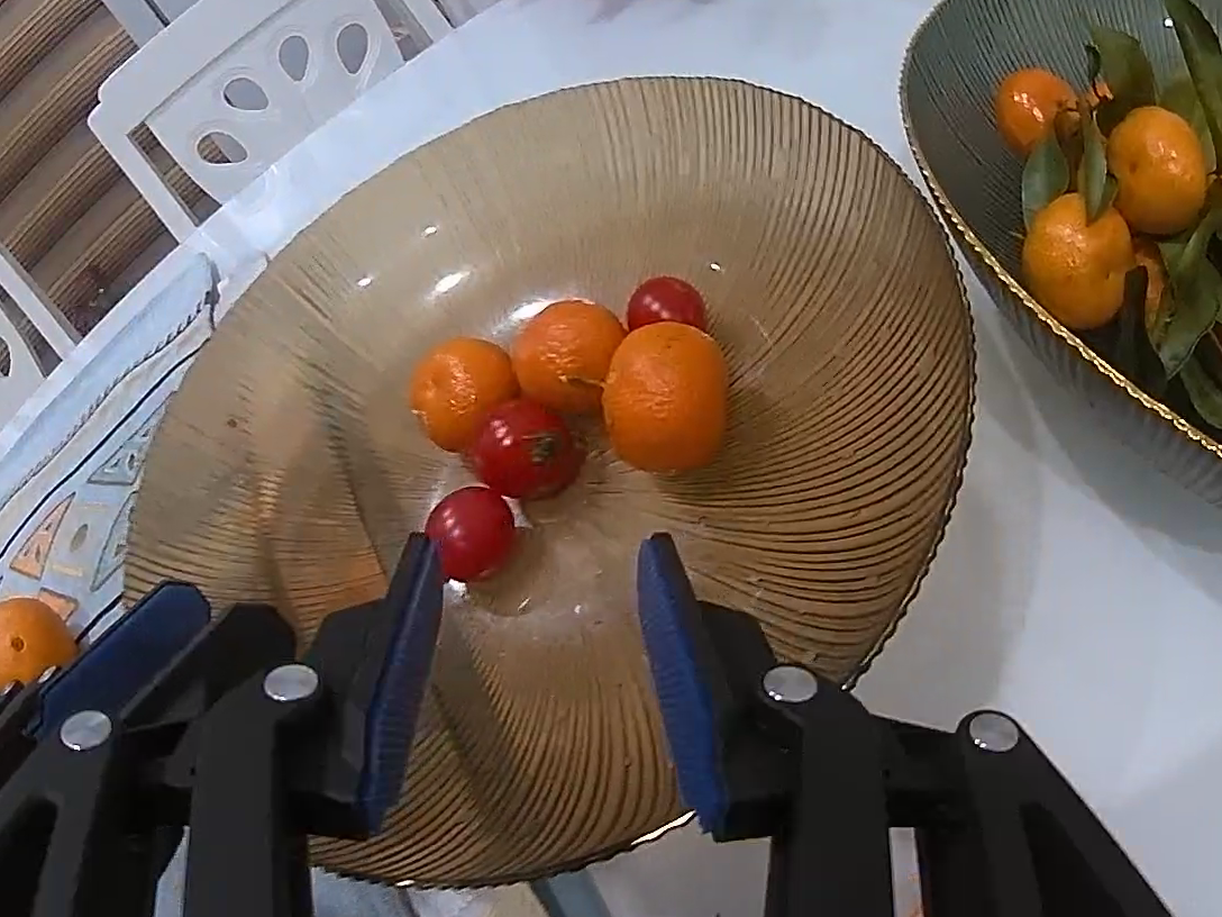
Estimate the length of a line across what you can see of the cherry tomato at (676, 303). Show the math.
True span ≈ 2.6 cm
Endpoints: (628, 303), (703, 303)
Span in the image = 703 - 628 = 75 px
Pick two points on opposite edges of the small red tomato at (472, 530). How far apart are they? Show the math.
True span ≈ 2.9 cm
Endpoints: (455, 491), (491, 572)
Span in the image = √((491 - 455)² + (572 - 491)²) = 89 px
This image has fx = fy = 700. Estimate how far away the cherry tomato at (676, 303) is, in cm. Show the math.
Depth = focal length · true span / span in the image = 700 · 2.6 / 75 = 24.3 cm
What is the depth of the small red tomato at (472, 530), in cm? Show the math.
Depth = focal length · true span / span in the image = 700 · 2.9 / 89 = 22.8 cm
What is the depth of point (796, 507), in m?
0.184
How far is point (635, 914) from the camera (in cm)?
14.2
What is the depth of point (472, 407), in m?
0.244
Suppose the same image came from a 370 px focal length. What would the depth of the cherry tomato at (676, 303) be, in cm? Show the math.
Depth = focal length · true span / span in the image = 370 · 2.6 / 75 = 12.8 cm
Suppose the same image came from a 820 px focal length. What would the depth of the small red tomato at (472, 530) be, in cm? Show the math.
Depth = focal length · true span / span in the image = 820 · 2.9 / 89 = 26.7 cm
